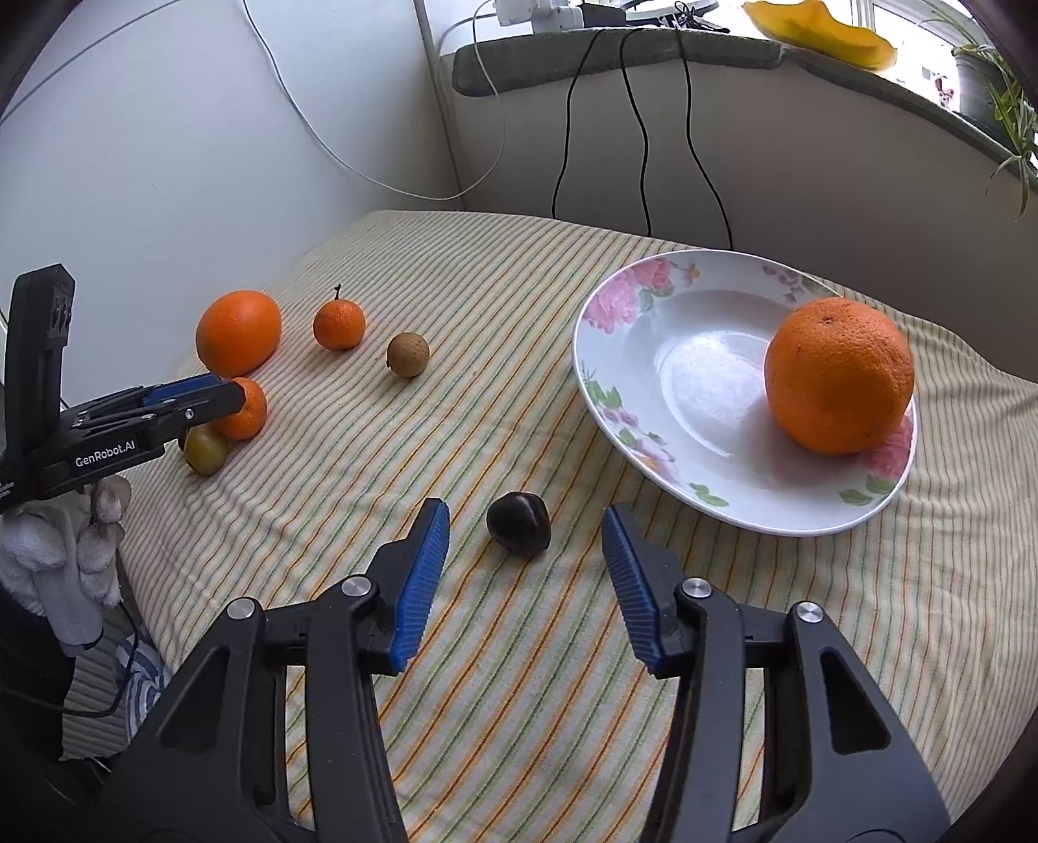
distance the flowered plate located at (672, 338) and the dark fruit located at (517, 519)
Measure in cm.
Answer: ~13.0cm
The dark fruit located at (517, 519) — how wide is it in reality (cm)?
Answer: Close to 2.2cm.
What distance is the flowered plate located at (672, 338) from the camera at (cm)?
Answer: Somewhere near 20.1cm.
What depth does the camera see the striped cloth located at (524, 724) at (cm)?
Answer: Roughly 10.3cm from the viewpoint.
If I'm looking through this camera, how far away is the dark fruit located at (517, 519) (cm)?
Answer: Estimated at 13.6cm.
